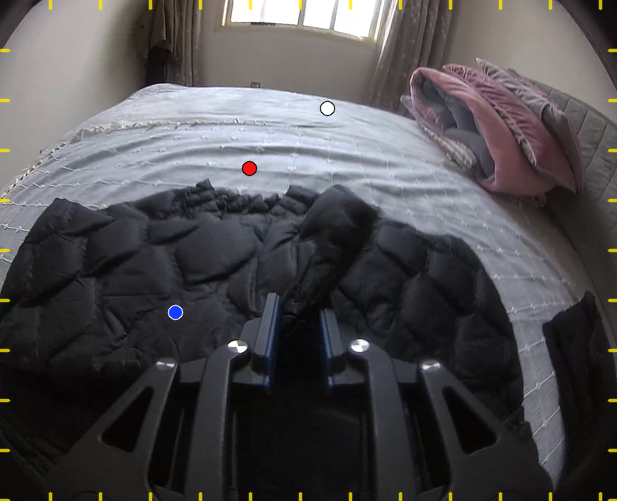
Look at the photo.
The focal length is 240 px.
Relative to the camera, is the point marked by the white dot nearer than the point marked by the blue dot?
Nope
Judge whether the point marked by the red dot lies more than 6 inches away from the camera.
Yep
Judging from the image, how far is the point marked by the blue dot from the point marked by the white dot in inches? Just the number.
30.4
